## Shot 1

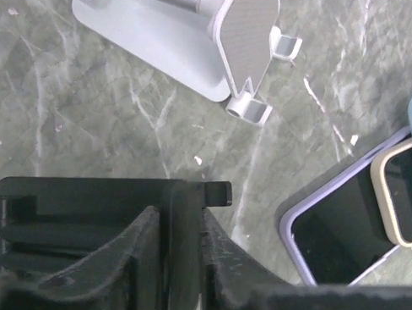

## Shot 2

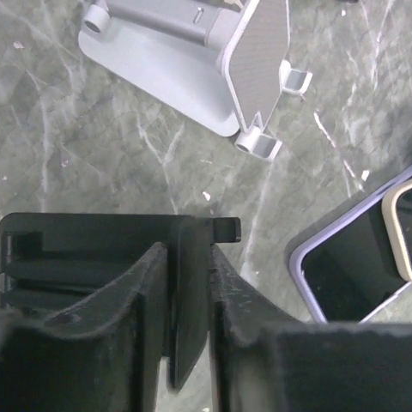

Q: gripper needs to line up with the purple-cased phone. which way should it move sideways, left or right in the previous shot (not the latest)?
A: right
